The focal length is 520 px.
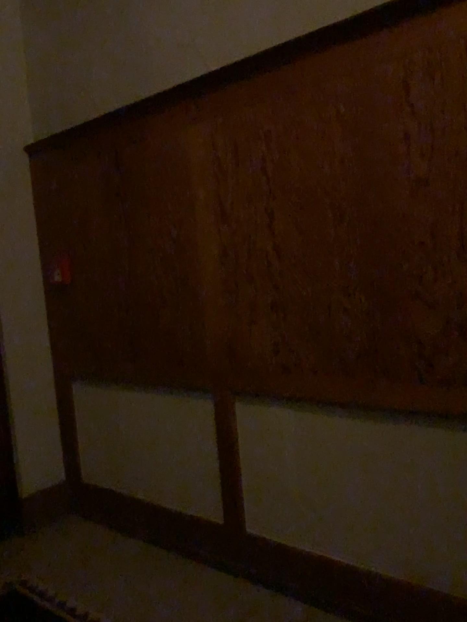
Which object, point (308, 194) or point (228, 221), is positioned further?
point (228, 221)

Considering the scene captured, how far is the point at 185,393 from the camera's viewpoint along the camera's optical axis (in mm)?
2586

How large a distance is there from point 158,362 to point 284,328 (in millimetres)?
809

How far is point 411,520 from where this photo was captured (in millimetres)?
1919

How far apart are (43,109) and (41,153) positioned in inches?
10.1

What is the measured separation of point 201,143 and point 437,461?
1.59 meters

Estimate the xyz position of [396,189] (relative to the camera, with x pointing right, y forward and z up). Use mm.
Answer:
(560, 1784, 392)

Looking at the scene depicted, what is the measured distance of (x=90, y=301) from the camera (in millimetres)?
2963

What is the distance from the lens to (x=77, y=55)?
281cm

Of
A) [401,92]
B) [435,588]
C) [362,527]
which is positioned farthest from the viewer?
[362,527]

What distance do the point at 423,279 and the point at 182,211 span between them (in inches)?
45.2

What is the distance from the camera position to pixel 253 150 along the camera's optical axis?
214 cm

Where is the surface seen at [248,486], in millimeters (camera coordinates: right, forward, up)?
(72, 2404, -838)

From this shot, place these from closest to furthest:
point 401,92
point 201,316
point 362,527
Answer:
point 401,92, point 362,527, point 201,316

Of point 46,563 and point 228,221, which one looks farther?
point 46,563

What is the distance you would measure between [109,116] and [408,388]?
77.4 inches

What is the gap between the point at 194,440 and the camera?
2592 mm

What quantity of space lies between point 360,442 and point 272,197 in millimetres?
1025

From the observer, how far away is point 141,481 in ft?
9.44

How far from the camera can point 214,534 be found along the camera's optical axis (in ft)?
8.33

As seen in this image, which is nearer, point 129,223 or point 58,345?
point 129,223

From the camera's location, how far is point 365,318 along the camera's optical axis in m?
1.92

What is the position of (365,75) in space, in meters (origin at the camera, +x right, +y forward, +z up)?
(0.46, 1.80, 0.79)
